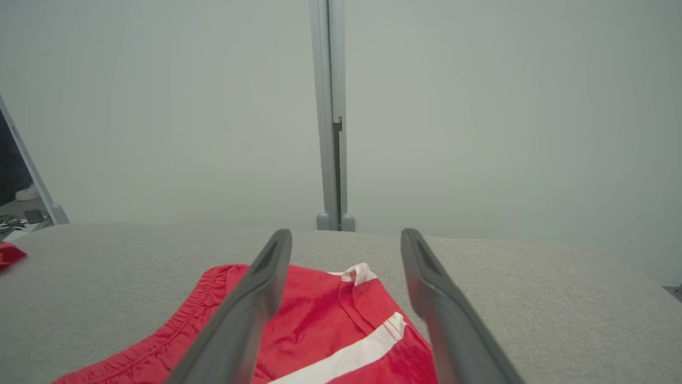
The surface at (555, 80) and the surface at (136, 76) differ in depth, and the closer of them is the surface at (555, 80).
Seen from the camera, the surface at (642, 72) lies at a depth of 53.5 cm.
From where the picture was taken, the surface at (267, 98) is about 68.2 cm away.
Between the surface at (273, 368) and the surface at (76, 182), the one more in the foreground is the surface at (273, 368).
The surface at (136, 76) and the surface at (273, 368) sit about 81.4 cm from each other.
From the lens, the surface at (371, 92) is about 63.9 cm away.
